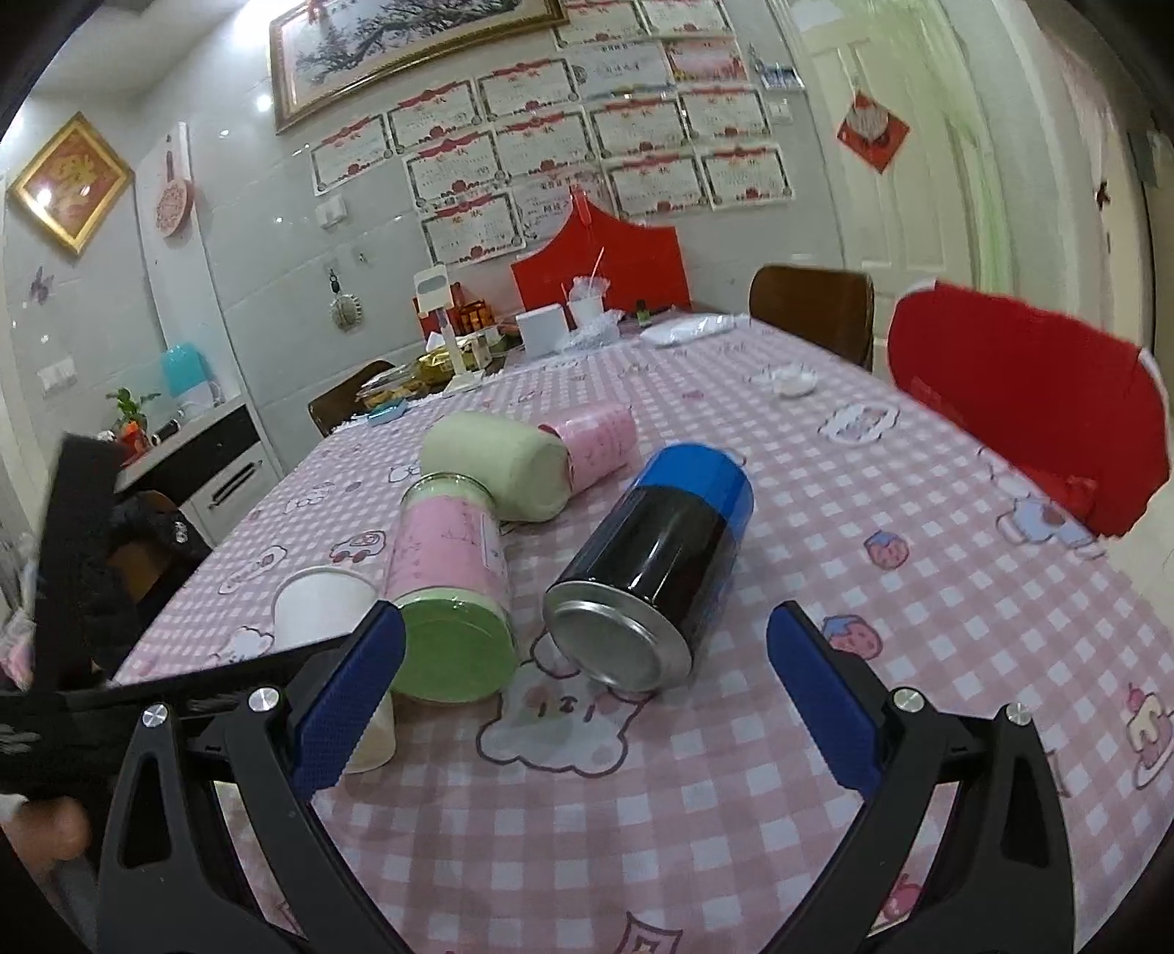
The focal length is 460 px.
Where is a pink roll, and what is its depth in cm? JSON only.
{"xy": [596, 435], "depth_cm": 32.4}
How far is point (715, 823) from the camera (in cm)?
11.7
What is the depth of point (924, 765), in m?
0.046
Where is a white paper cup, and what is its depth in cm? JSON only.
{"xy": [320, 604], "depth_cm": 18.4}
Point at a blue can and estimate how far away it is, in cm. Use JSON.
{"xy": [629, 610], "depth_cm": 14.8}
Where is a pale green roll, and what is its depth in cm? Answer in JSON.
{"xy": [519, 461], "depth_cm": 28.5}
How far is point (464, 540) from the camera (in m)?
0.204
